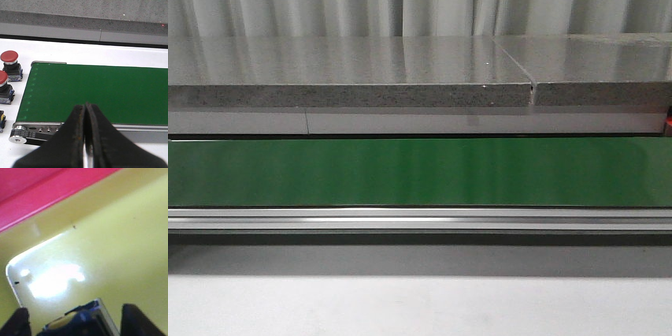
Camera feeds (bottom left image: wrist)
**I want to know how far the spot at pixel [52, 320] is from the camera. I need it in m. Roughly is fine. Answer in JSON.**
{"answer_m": 0.20}

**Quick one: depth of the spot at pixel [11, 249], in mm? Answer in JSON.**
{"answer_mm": 191}

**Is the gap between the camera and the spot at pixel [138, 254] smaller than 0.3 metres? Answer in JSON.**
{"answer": true}

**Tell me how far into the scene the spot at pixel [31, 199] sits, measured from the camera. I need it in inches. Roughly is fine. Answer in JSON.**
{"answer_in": 7}

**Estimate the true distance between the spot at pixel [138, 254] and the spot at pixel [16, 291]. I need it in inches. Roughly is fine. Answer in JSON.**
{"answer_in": 3}

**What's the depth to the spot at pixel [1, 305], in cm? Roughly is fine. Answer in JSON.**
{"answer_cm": 18}

